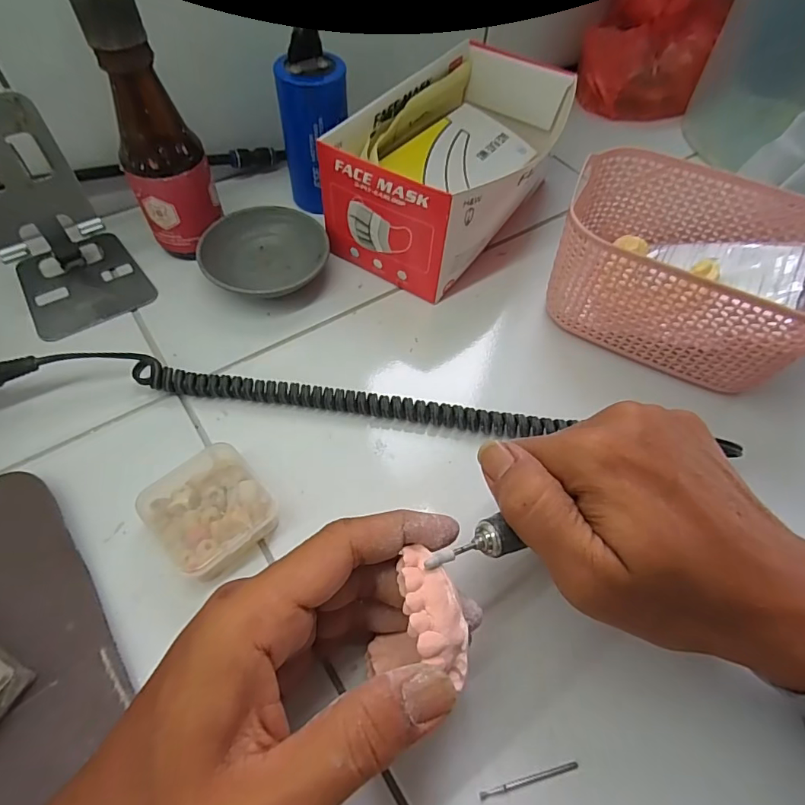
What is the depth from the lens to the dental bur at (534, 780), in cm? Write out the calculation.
Edge pixels: (478, 797), (577, 763)
True size parallel to the image plane: about 4.5 cm
Apparent size = sqrt((577 - 478)^2 + (797 - 763)^2) = 105 px
Focal length: about 480 px
Distance = focal length * true size / apparent size = 480 * 4.5 / 105 = 20.6 cm
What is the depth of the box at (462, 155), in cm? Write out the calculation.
Edge pixels: (519, 57), (345, 260)
True size parallel to the image plane: about 21.1 cm
Apparent size = sqrt((519 - 345)^2 + (260 - 57)^2) = 267 px
Distance = focal length * true size / apparent size = 480 * 21.1 / 267 = 37.9 cm
